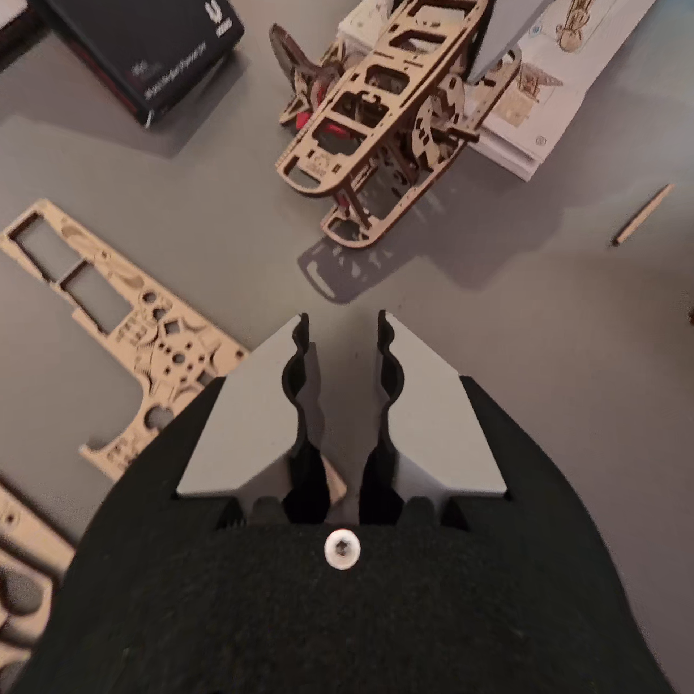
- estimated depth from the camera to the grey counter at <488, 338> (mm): 179
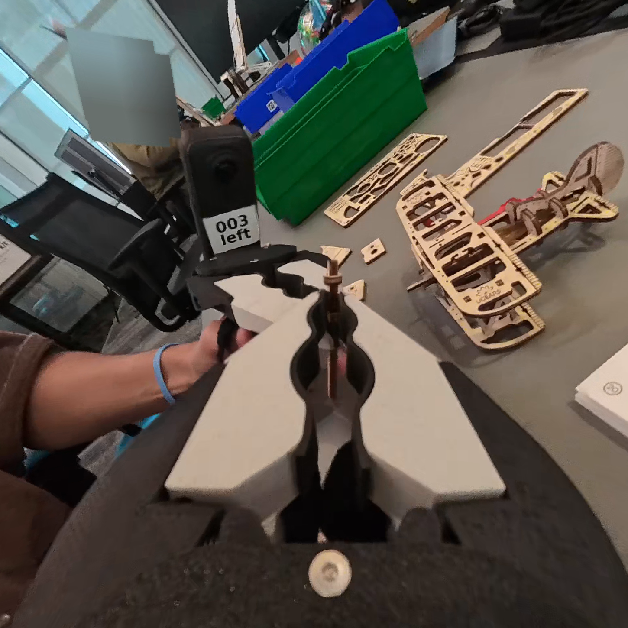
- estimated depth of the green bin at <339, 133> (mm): 506
